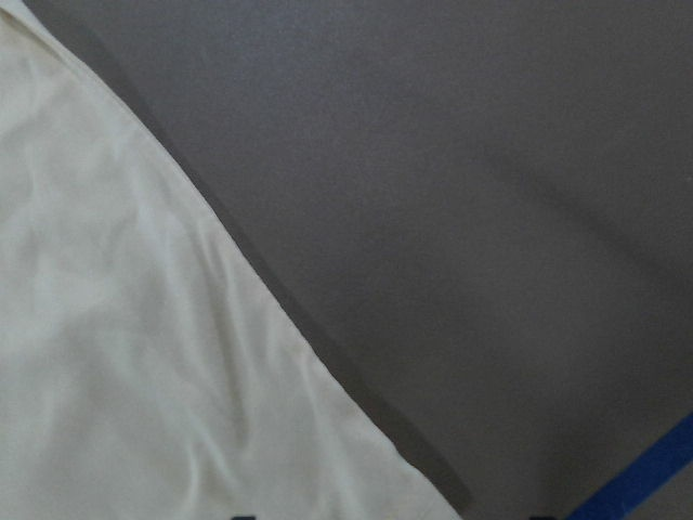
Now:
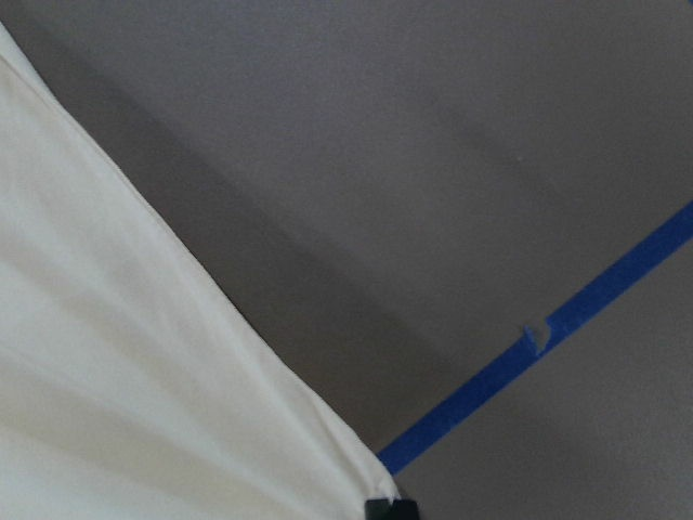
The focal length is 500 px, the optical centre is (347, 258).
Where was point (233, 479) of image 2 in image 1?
out of view
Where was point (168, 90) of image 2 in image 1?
[255, 115]
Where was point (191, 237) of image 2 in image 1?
[284, 282]
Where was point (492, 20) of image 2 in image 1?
[635, 22]
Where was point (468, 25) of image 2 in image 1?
[607, 29]
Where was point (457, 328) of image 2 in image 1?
[621, 387]
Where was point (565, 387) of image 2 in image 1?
out of view
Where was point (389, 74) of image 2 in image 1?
[515, 87]
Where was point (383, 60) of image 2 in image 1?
[508, 71]
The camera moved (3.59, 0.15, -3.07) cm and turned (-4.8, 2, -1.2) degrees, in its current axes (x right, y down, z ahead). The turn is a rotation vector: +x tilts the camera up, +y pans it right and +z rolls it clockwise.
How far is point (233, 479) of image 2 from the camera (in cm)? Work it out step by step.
Same point in image 1: out of view, so can't triangulate
Depth by eye ≈ 18.1 cm
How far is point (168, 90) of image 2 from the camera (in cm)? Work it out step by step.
Same point in image 1: (255, 115)
Lens distortion: small
Without the rotation = (255, 115) rotated by (4.8, -2, 1.2) degrees = (238, 65)
Disparity in x = 238 − 168 = 70 px
Pixels from centre = 238 − 347 = -109 px
Depth = (focal length × move right − pixels from centre × move ahead) ÷ disparity = (500 × 3.59 − (-109) × (-3.07)) ÷ 70 = (1795 − 334.63) ÷ 70 = 1460.37 ÷ 70 = 20.9 cm
